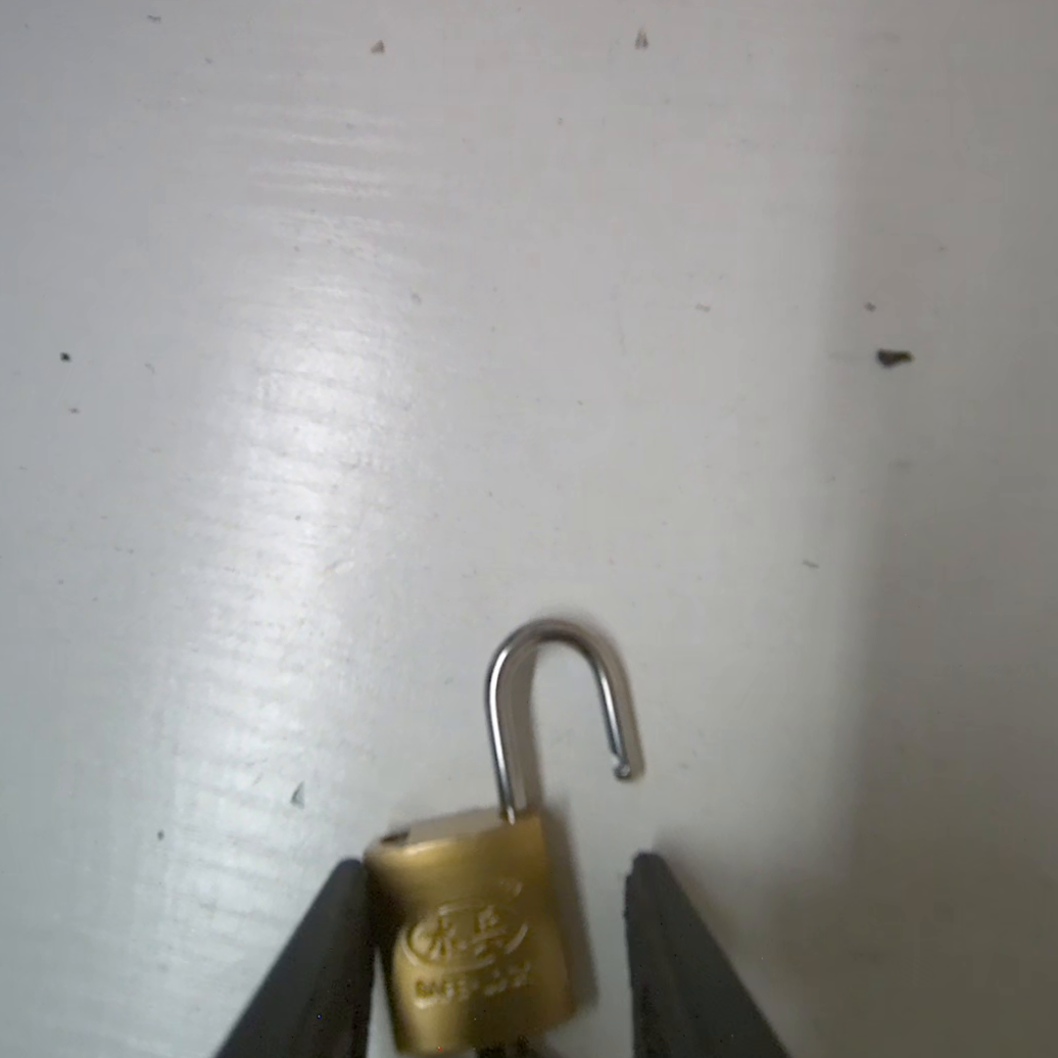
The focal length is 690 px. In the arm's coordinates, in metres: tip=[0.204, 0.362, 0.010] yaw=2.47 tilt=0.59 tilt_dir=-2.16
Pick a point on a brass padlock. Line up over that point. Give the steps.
Brass padlock: pixel (466, 885)
Spot straight below the gripper: (493, 896)
Gap right in the picture ≈ -0.003 m
Gap up in the picture ≈ 0.003 m
Picture right, in the arm's axes = (cos(yaw), sin(yaw)) = (cos(2.47), sin(2.47)) = (-0.783, 0.622)
Picture up, in the arm's axes = (-sin(yaw), cos(yaw)) = (-0.622, -0.783)
Move = gap right × picture right + gap up × picture up = -0.003 × (-0.783, 0.622) + 0.003 × (-0.622, -0.783) = (0.000, -0.004) m
Target = tip + move = (0.204, 0.362) + (0.000, -0.004) = (0.204, 0.358) m
Length of the move = √(0.000² + (-0.004)²) = 0.004 m
Lined up to begin with (within 0.02 m)? 0.004 < 0.02, so yes
